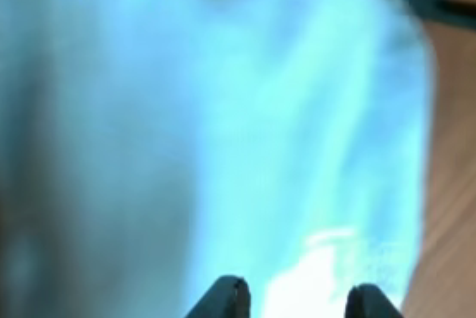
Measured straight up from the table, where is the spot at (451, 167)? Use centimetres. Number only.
0.0
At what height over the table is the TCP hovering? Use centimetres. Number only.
17.2
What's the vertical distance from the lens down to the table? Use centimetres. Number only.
25.3
